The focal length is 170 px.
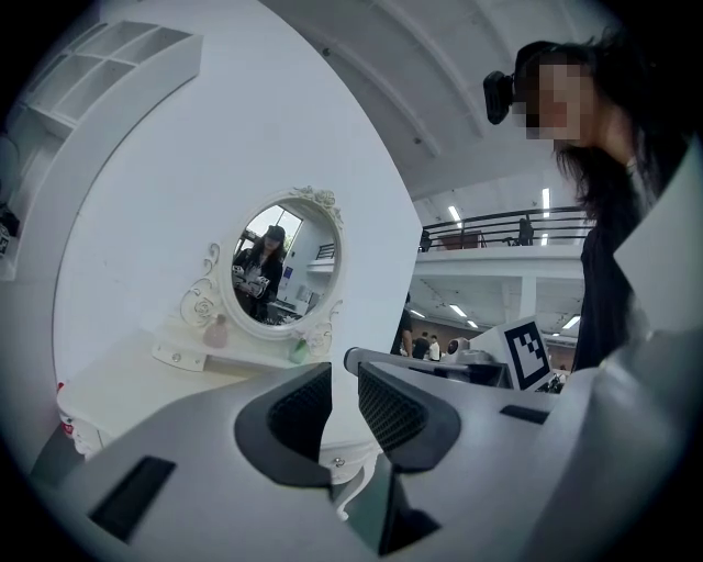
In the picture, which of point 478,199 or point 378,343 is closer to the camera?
point 378,343

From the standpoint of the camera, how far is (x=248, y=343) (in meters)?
0.554

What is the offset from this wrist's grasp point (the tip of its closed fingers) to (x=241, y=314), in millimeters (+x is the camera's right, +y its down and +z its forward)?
(-399, 70, 423)

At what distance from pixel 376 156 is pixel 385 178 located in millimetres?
168

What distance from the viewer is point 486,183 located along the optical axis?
3.141 m

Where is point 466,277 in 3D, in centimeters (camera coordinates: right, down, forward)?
(211.9, -5.9, 263.4)

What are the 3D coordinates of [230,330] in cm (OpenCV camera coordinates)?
(-43.2, 18.4, 51.4)

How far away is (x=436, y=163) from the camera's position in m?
3.472

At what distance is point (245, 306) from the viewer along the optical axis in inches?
22.53

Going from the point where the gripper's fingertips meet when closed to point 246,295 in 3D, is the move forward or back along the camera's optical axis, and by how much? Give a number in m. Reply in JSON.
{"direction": "forward", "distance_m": 0.466}

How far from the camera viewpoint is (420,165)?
3.727 m

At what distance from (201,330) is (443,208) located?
5.741 metres

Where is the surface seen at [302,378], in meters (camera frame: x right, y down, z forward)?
(-0.026, 0.055, 0.083)

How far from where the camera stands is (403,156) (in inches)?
147.20

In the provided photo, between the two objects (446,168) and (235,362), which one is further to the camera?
(446,168)

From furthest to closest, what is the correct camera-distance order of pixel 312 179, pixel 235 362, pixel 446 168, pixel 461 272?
pixel 446 168
pixel 461 272
pixel 312 179
pixel 235 362

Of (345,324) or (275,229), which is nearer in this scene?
(275,229)

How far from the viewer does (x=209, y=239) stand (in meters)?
0.477

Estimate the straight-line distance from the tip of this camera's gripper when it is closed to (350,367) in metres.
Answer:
0.028

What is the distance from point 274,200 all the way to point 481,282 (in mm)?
3462

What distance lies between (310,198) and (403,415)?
0.758 metres

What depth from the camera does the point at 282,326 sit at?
2.163 feet

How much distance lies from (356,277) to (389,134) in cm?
465.3

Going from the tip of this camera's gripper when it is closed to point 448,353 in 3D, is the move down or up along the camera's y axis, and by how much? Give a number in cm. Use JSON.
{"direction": "down", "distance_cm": 2.9}

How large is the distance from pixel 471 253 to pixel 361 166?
2.572 meters

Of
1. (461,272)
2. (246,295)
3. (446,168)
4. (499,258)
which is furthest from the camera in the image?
(446,168)

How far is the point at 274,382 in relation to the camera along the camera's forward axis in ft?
0.240
